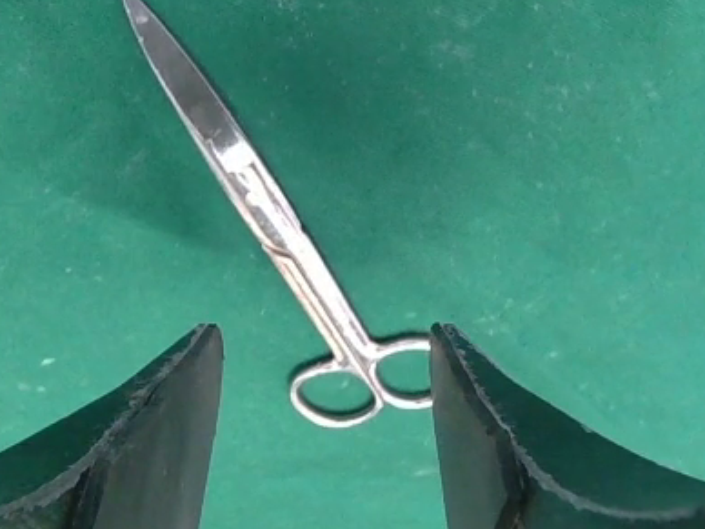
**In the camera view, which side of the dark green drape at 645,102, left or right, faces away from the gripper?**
right

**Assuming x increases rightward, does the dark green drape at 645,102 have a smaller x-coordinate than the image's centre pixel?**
no

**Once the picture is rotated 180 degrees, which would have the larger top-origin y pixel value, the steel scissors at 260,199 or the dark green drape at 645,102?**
the dark green drape

